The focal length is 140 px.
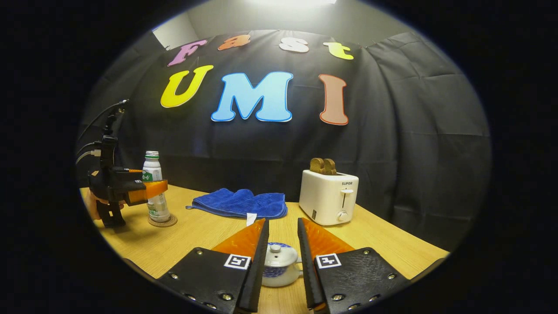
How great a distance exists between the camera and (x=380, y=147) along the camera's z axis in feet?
1.677

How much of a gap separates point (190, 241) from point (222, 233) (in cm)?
8.9

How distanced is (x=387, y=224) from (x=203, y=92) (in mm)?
969

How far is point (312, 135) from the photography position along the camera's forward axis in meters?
0.567

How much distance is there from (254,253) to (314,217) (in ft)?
1.088

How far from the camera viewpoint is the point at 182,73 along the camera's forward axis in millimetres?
512

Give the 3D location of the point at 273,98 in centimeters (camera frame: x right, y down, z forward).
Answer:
(-3.1, -30.5, 54.7)

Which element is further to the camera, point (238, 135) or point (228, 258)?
point (238, 135)

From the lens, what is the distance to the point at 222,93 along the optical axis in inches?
21.36

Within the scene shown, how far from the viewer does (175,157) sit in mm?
542

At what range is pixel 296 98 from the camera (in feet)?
1.806

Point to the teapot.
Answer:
[279, 271]

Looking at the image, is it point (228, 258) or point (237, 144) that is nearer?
point (228, 258)

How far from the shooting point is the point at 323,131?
56.7 cm

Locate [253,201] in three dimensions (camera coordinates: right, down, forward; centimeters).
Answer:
(-9.4, 15.7, 44.7)

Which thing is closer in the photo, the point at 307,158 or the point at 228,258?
the point at 228,258

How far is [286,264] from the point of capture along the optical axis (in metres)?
0.122

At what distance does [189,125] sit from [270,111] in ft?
1.300
